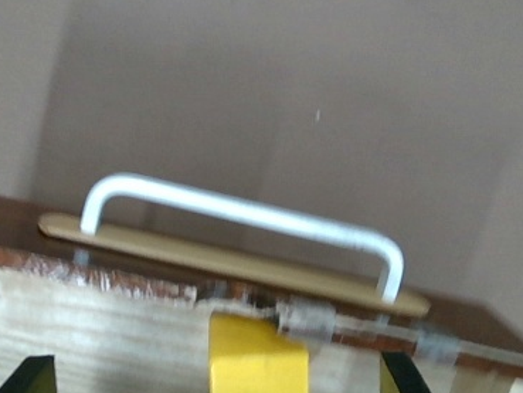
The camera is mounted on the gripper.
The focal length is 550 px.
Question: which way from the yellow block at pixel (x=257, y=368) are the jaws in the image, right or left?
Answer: left

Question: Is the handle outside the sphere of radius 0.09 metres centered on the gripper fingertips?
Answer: Yes.

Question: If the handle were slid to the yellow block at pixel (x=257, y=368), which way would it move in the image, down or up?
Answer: down

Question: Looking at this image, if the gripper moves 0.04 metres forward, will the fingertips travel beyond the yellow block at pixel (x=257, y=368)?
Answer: No.

